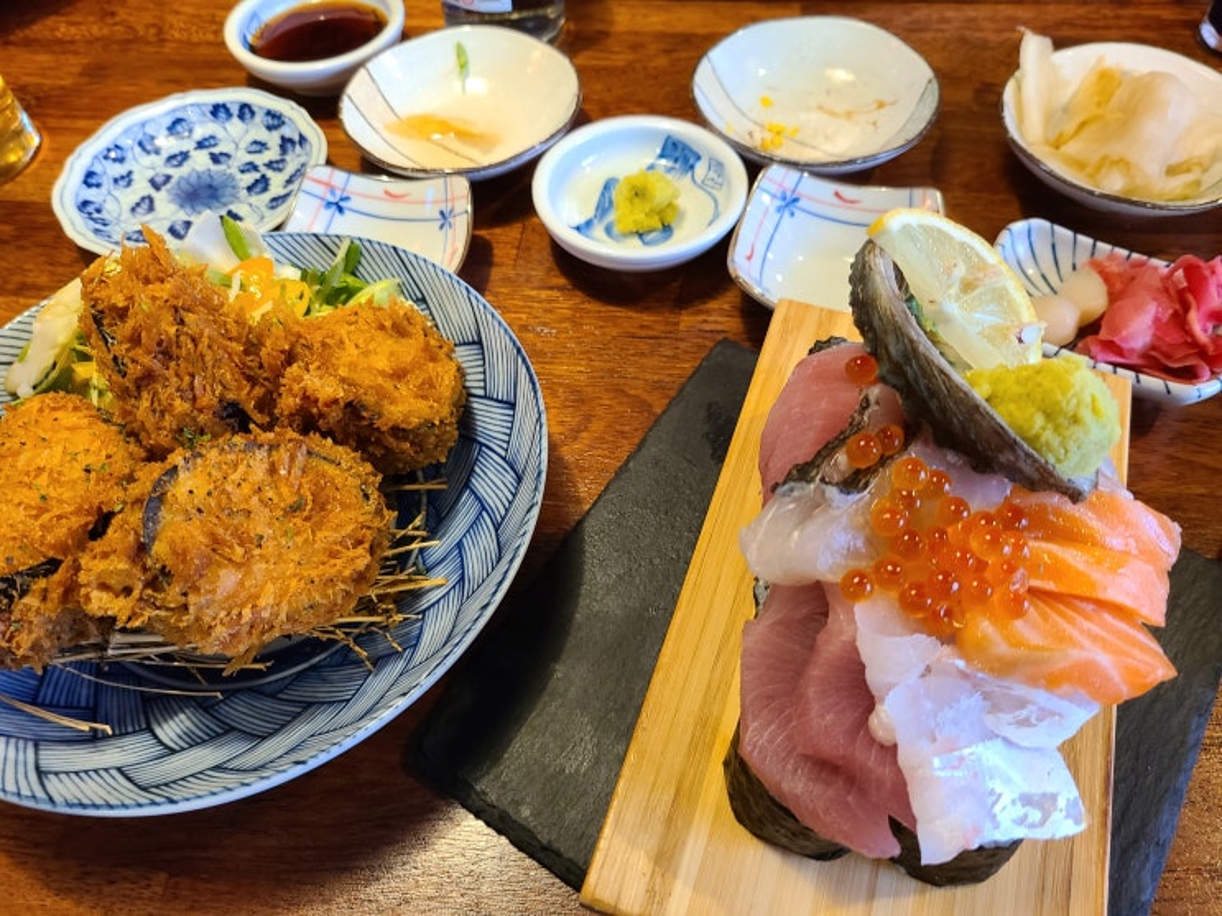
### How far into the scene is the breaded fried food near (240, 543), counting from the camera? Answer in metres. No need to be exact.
0.27 m

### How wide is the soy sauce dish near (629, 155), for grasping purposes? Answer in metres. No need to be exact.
0.09 m

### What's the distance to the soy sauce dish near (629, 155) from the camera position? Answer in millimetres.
454 mm

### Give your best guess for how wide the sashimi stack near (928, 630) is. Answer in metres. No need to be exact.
0.10 m

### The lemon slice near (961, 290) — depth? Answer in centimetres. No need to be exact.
27 cm

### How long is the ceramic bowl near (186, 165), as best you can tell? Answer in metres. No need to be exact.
0.13 m

